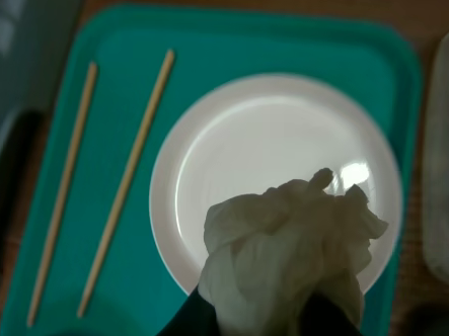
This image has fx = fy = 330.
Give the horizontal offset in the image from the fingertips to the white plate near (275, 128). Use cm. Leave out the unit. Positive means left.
-1.2
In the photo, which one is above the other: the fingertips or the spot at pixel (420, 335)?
the fingertips
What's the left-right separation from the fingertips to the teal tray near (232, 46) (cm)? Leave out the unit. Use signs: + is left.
2.5
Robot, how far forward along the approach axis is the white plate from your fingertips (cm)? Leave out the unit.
18.1
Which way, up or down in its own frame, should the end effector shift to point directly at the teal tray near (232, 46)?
up
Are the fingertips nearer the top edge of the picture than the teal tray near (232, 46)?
no
